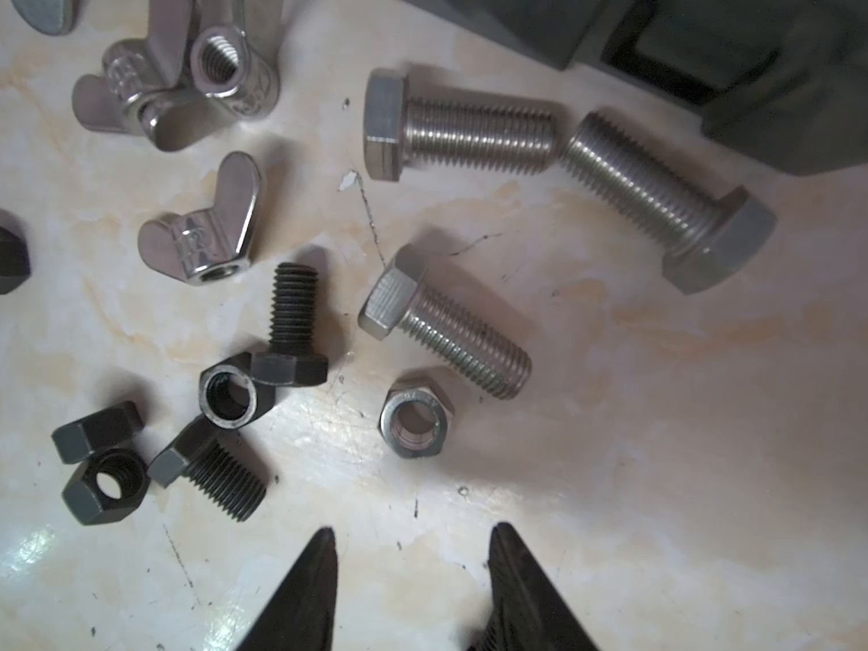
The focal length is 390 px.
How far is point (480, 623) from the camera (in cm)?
13.6
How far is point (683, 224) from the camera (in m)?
0.097
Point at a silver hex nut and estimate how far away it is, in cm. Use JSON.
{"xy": [413, 425], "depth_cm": 12.7}
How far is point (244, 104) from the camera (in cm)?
11.4
